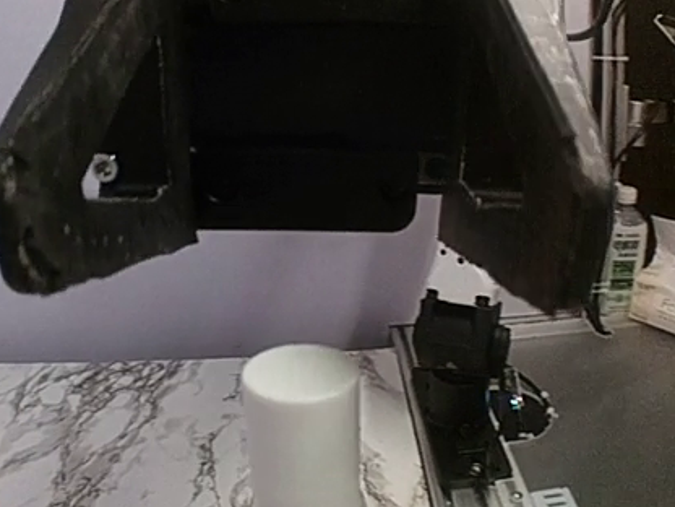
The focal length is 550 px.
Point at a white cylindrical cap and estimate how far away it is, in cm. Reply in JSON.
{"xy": [299, 387], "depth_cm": 7.0}
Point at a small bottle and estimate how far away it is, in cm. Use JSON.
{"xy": [627, 252], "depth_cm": 67.5}
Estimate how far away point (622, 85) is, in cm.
59.6
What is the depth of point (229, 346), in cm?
76.5
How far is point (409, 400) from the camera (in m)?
0.590
